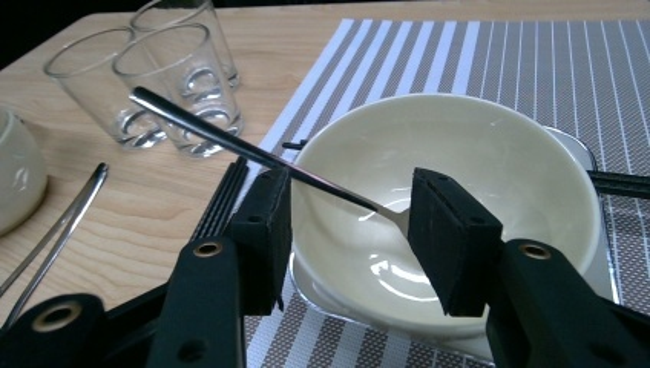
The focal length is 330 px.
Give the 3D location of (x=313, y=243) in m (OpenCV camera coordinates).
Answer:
(-0.005, 0.027, 0.152)

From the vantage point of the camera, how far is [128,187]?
10.90 inches

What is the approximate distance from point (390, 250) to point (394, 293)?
0.077 ft

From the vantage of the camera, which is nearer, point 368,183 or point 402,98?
point 402,98

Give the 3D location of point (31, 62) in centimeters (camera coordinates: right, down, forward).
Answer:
(-44.5, -18.5, 50.3)

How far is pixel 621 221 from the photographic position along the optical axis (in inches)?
7.15

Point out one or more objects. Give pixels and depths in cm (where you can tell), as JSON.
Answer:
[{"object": "small metal tray", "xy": [586, 154], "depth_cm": 19.1}, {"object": "cream bowl", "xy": [528, 183], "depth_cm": 15.4}, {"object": "spoon", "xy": [253, 154]}]

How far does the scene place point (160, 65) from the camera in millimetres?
281

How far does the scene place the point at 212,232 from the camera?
226 millimetres

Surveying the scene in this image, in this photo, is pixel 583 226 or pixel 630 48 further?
pixel 630 48

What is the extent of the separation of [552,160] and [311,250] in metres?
0.11

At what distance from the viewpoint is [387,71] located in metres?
0.31

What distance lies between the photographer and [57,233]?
0.26 metres

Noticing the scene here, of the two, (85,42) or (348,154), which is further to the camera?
(85,42)

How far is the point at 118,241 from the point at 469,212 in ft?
0.82

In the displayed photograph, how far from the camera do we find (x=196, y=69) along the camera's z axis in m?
0.23

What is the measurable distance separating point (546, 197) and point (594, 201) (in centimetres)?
2.5

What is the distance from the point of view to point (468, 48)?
31.2cm
